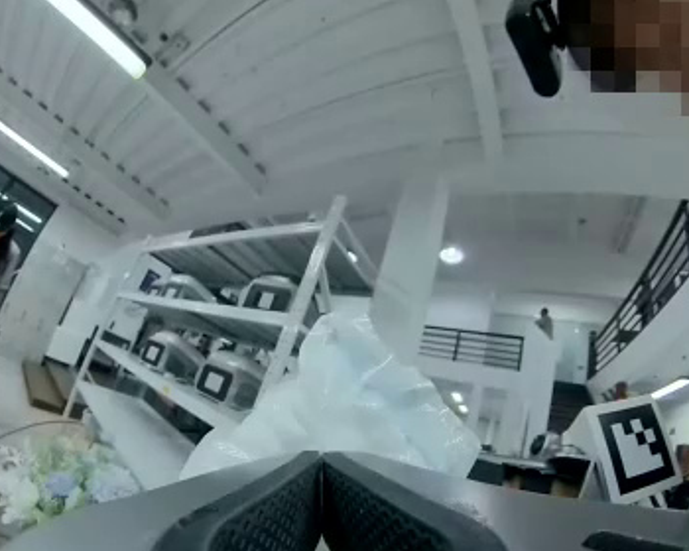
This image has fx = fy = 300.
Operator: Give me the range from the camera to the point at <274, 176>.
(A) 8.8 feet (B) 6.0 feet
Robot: (A) 8.8 feet
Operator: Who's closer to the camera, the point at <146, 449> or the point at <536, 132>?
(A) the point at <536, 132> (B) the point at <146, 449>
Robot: (B) the point at <146, 449>
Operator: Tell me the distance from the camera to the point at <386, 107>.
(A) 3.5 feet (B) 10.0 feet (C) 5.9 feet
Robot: (C) 5.9 feet
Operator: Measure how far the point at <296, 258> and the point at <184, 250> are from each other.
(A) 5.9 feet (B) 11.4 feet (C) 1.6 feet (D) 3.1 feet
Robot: (D) 3.1 feet
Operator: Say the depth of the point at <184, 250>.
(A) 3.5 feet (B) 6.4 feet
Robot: (B) 6.4 feet
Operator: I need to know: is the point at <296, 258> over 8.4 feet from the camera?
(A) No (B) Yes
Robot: (A) No
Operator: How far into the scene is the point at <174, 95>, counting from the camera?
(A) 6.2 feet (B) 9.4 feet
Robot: (A) 6.2 feet
